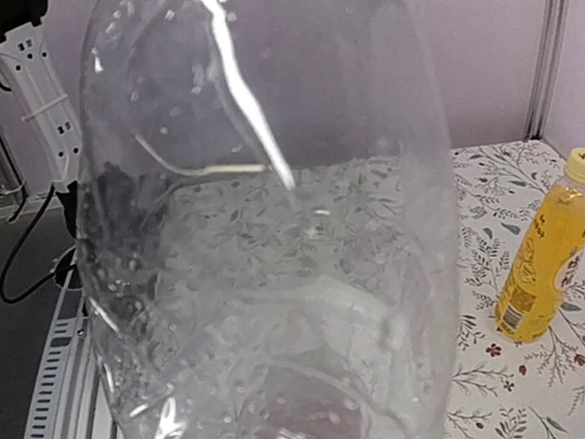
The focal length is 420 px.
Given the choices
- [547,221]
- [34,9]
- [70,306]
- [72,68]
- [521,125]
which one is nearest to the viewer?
[547,221]

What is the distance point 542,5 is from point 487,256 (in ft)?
1.59

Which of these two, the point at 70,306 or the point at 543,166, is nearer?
the point at 70,306

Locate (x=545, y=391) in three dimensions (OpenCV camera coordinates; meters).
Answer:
(0.259, 0.178, 0.356)

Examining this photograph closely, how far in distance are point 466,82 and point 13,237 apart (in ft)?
2.78

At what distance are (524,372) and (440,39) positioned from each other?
531 millimetres

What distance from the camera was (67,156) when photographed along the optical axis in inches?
16.55

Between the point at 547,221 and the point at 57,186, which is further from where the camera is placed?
the point at 57,186

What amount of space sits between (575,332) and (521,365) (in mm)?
88

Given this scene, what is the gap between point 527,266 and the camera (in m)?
0.36

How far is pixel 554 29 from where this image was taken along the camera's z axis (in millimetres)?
609

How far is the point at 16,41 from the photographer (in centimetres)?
35.2

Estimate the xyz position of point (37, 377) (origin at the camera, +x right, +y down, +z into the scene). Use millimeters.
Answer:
(-300, 189, 414)

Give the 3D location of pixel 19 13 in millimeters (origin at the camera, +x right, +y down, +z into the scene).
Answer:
(-291, -216, 346)

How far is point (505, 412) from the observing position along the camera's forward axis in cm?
34.9

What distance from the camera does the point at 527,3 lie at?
60.0 cm

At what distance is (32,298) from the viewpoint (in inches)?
20.06

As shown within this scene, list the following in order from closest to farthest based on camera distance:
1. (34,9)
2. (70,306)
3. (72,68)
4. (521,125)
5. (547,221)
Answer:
(547,221)
(34,9)
(70,306)
(72,68)
(521,125)

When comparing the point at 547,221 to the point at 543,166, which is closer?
the point at 547,221

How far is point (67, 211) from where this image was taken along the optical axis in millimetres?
455

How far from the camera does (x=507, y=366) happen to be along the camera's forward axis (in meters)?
0.39

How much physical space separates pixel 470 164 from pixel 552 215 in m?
0.37

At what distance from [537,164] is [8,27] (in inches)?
31.59
